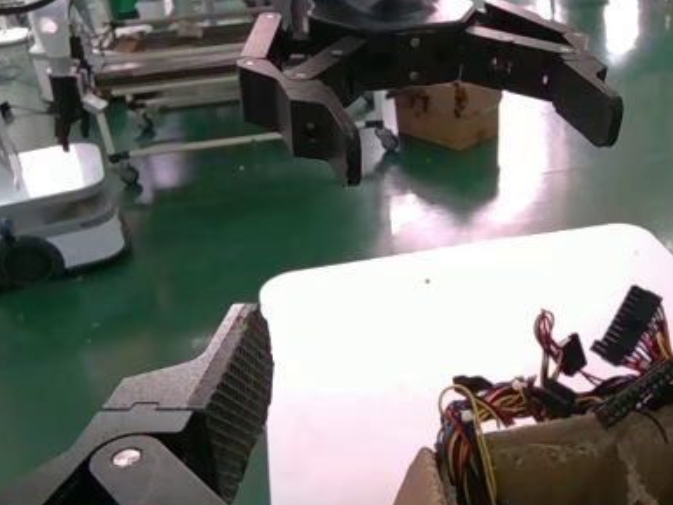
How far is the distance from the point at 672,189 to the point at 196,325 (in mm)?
1572

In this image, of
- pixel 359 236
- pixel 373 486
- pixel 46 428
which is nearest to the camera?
pixel 373 486

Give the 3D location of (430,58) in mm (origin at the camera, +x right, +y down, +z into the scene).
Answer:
(43, -86, 340)

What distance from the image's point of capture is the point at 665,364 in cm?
38.5

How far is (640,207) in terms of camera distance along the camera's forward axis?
92.16 inches

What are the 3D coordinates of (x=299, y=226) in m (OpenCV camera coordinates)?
(-0.105, -0.080, 2.462)

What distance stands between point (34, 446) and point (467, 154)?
69.40 inches

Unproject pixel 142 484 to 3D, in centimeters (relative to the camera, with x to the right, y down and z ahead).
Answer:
(-2.3, 2.9, 9.7)

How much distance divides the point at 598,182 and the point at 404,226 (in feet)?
2.312

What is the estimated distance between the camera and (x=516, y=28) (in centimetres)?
32.6

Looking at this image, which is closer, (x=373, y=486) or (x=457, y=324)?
(x=373, y=486)

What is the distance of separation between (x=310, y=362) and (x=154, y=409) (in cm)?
78.3

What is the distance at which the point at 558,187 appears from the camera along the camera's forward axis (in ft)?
8.243

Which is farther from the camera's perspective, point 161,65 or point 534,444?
point 161,65

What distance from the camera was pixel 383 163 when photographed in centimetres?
283.2

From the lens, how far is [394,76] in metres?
0.349

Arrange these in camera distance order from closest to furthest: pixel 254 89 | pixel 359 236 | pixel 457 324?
1. pixel 254 89
2. pixel 457 324
3. pixel 359 236

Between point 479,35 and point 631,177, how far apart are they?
240.7cm

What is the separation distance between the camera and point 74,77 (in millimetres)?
2313

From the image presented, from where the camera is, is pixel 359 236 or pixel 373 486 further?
pixel 359 236

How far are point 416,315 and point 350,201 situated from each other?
164.5 centimetres

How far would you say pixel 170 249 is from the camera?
7.911 ft

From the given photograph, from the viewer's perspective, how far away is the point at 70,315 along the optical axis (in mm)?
2140
